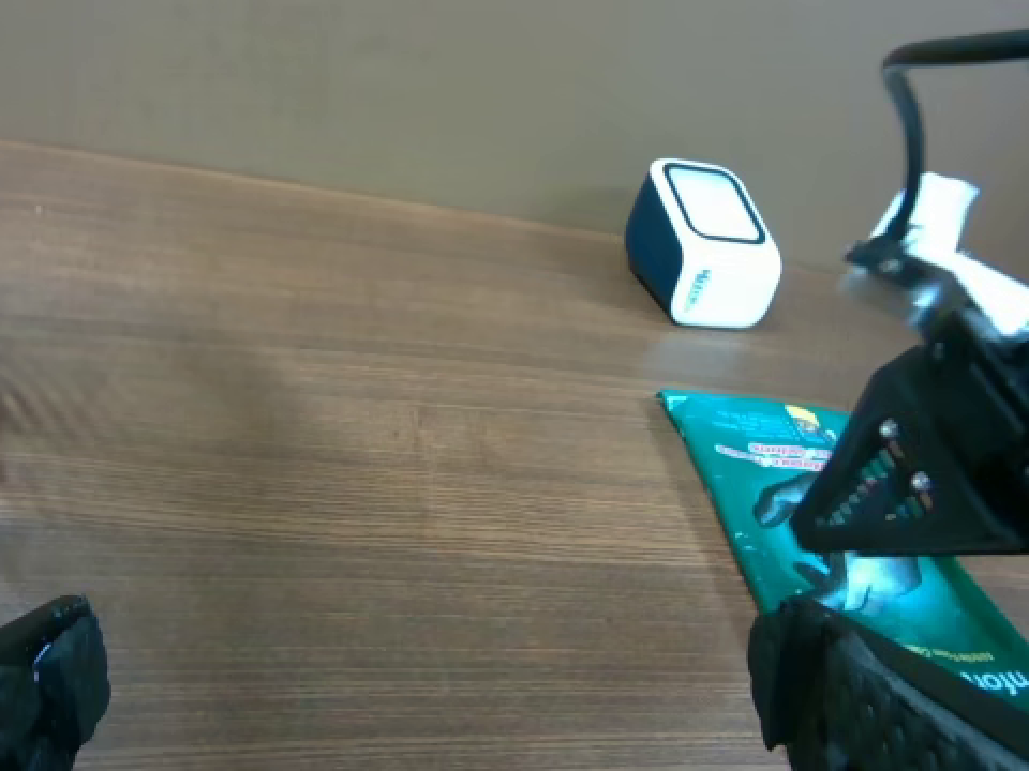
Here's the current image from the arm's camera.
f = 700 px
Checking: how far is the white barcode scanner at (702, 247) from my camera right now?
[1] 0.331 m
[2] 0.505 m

2

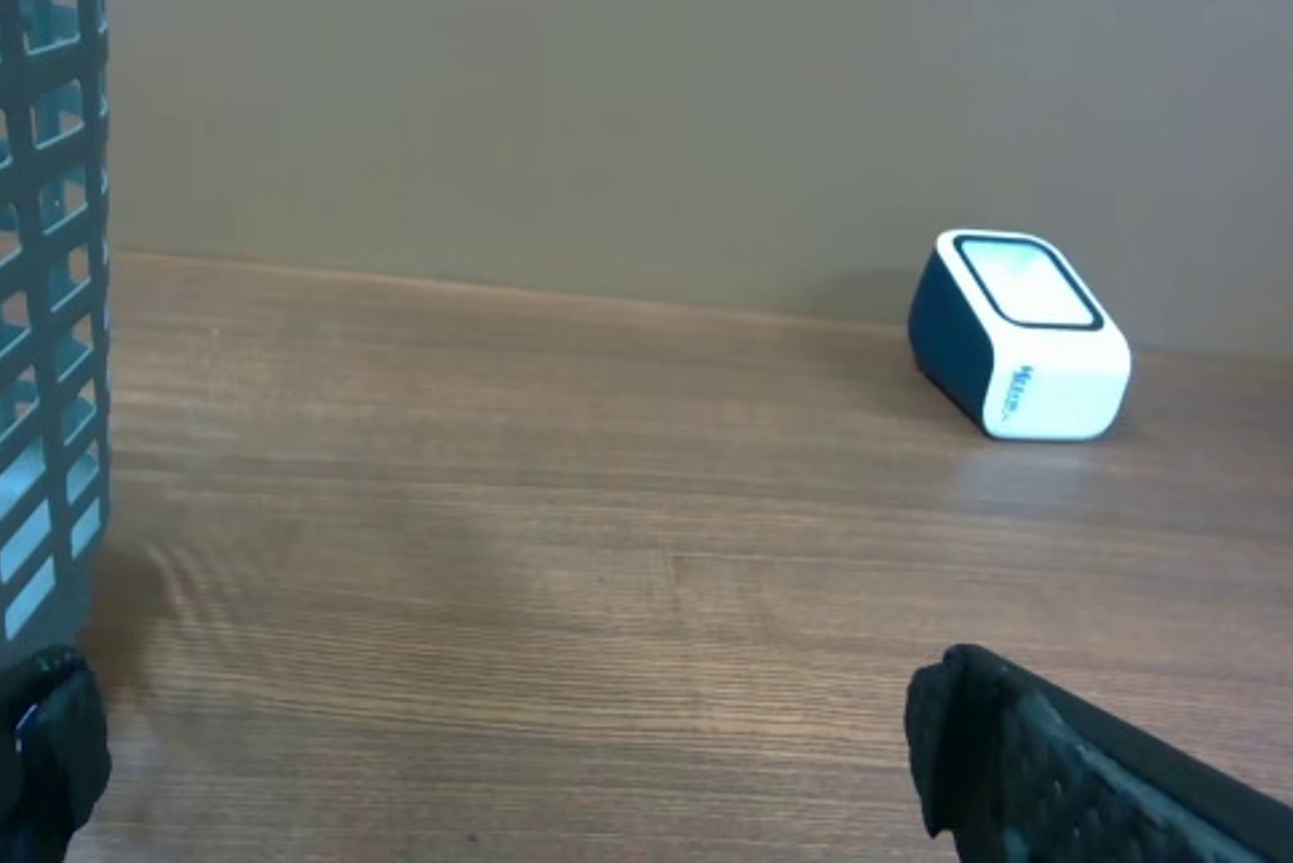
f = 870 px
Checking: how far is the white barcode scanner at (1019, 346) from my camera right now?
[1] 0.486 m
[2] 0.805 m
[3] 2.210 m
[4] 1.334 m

1

